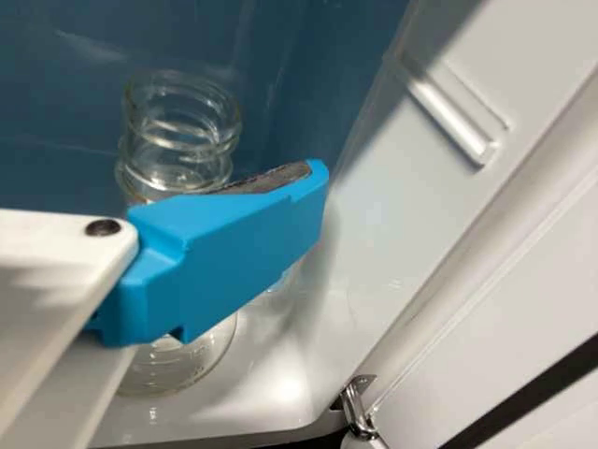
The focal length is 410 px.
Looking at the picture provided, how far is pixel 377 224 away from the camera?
16.3 centimetres

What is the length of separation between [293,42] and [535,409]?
24.3cm

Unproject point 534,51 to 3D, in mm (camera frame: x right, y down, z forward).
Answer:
(60, -43, 103)

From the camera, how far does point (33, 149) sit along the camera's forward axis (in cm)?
27.8

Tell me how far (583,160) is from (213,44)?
226 mm

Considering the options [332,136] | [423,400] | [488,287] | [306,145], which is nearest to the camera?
[488,287]

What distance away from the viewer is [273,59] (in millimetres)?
280

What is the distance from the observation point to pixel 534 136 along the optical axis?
10.0 cm

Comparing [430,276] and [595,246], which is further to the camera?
[430,276]

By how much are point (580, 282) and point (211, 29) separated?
0.239 meters

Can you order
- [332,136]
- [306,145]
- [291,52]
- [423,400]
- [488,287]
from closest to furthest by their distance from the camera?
[488,287], [423,400], [332,136], [306,145], [291,52]

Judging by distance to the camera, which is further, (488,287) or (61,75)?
(61,75)

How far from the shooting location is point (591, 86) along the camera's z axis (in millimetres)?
92

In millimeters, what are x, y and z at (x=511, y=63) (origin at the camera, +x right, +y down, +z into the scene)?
(57, -43, 109)

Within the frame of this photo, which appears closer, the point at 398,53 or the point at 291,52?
the point at 398,53

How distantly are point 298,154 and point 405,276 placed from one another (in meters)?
0.130

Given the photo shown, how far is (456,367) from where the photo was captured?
0.461ft

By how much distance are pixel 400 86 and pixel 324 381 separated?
0.443ft

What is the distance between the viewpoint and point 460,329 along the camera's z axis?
13.7 cm

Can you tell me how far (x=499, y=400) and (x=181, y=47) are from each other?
25.1 cm

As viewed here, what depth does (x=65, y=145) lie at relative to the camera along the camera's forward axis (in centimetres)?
28.3

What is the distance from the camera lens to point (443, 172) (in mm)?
129

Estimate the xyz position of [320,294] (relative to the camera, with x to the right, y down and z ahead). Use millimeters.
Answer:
(13, 35, 208)
